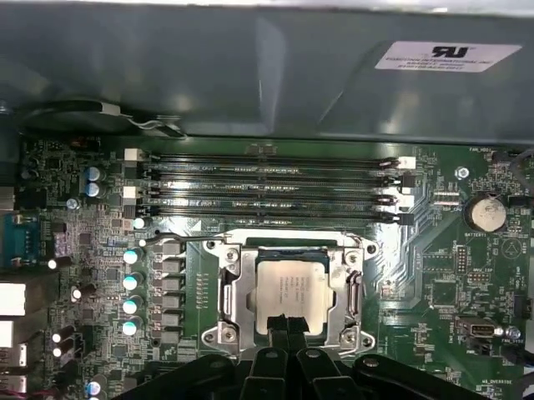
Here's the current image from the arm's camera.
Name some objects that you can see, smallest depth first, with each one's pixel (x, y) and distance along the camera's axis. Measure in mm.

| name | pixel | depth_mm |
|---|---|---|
| black cable | [140, 120] | 172 |
| cylindrical capacitor | [93, 173] | 187 |
| cylindrical capacitor | [92, 189] | 187 |
| cylindrical capacitor | [143, 222] | 188 |
| cylindrical capacitor | [132, 281] | 188 |
| cylindrical capacitor | [132, 256] | 188 |
| cylindrical capacitor | [65, 346] | 188 |
| cylindrical capacitor | [63, 333] | 188 |
| cylindrical capacitor | [130, 327] | 189 |
| cylindrical capacitor | [132, 305] | 189 |
| cylindrical capacitor | [62, 262] | 189 |
| cylindrical capacitor | [98, 384] | 190 |
| cylindrical capacitor | [88, 289] | 192 |
| black memory slot | [253, 161] | 194 |
| black memory slot | [188, 182] | 194 |
| black memory slot | [340, 198] | 194 |
| black cable | [515, 167] | 194 |
| cylindrical capacitor | [56, 227] | 195 |
| green motherboard | [445, 283] | 198 |

